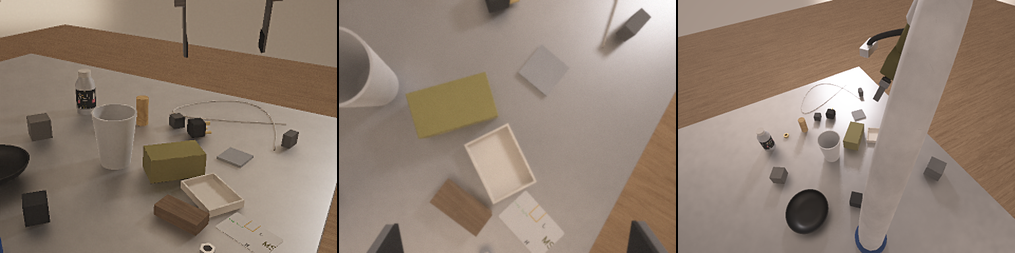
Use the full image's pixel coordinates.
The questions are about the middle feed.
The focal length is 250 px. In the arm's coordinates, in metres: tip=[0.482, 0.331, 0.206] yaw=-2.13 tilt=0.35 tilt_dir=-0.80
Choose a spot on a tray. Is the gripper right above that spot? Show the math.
Tray: pixel (500, 163)
Going straight down, the gripper lands at: (497, 164)
Error right in the picture ≈ 0.004 m
Error up in the picture ≈ 0.001 m
Picture right, in the arm's axes = (cos(yaw), sin(yaw)) = (cos(-2.13), sin(-2.13)) = (-0.531, -0.848)
Picture up, in the arm's axes = (-sin(yaw), cos(yaw)) = (0.848, -0.531)
Move = error right × picture right + error up × picture up = 0.004 × (-0.531, -0.848) + 0.001 × (0.848, -0.531) = (-0.001, -0.004) m
Goal = tip + move = (0.482, 0.331) + (-0.001, -0.004) = (0.481, 0.327) m
Length of the move = √((-0.001)² + (-0.004)²) = 0.004 m
Lined up (within 0.02 m)? 0.004 < 0.02, so yes
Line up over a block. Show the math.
Block: pixel (461, 207)
Going straight down, the gripper lands at: (497, 164)
Error right in the picture ≈ -0.050 m
Error up in the picture ≈ -0.054 m
Picture right, in the arm's axes = (cos(yaw), sin(yaw)) = (cos(-2.13), sin(-2.13)) = (-0.531, -0.848)
Picture up, in the arm's axes = (-sin(yaw), cos(yaw)) = (0.848, -0.531)
Move = error right × picture right + error up × picture up = -0.050 × (-0.531, -0.848) + (-0.054) × (0.848, -0.531) = (-0.019, 0.071) m
Goal = tip + move = (0.482, 0.331) + (-0.019, 0.071) = (0.463, 0.402) m
Length of the move = √((-0.019)² + 0.071²) = 0.073 m
Lined up to begin with (within 0.02 m)? 0.073 ≥ 0.02, so no
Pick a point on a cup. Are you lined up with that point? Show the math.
Cup: pixel (358, 73)
Going straight down, the gripper lands at: (497, 164)
Error right in the picture ≈ -0.188 m
Error up in the picture ≈ 0.130 m
Picture right, in the arm's axes = (cos(yaw), sin(yaw)) = (cos(-2.13), sin(-2.13)) = (-0.531, -0.848)
Picture up, in the arm's axes = (-sin(yaw), cos(yaw)) = (0.848, -0.531)
Move = error right × picture right + error up × picture up = -0.188 × (-0.531, -0.848) + 0.130 × (0.848, -0.531) = (0.210, 0.090) m
Goal = tip + move = (0.482, 0.331) + (0.210, 0.090) = (0.692, 0.421) m
Length of the move = √(0.210² + 0.090²) = 0.228 m
Lined up (within 0.02 m)? 0.228 ≥ 0.02, so no
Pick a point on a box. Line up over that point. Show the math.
Box: pixel (451, 105)
Going straight down, the gripper lands at: (497, 164)
Error right in the picture ≈ -0.057 m
Error up in the picture ≈ 0.081 m
Picture right, in the arm's axes = (cos(yaw), sin(yaw)) = (cos(-2.13), sin(-2.13)) = (-0.531, -0.848)
Picture up, in the arm's axes = (-sin(yaw), cos(yaw)) = (0.848, -0.531)
Move = error right × picture right + error up × picture up = -0.057 × (-0.531, -0.848) + 0.081 × (0.848, -0.531) = (0.099, 0.005) m
Goal = tip + move = (0.482, 0.331) + (0.099, 0.005) = (0.581, 0.336) m
Length of the move = √(0.099² + 0.005²) = 0.099 m
Lined up to begin with (within 0.02 m)? 0.099 ≥ 0.02, so no
